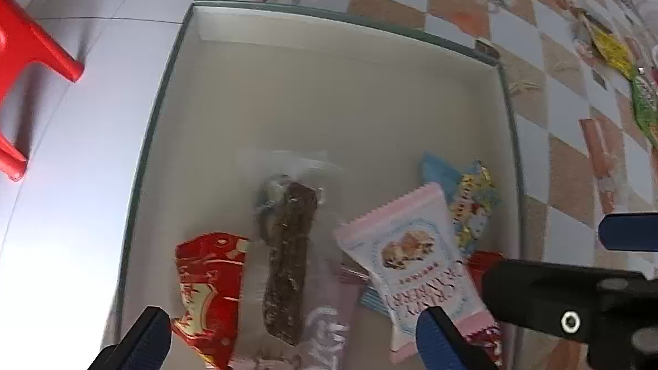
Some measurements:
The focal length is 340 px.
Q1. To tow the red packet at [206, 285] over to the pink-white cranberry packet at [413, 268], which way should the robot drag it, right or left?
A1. Right.

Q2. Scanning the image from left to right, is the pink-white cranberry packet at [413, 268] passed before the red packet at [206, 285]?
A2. No.

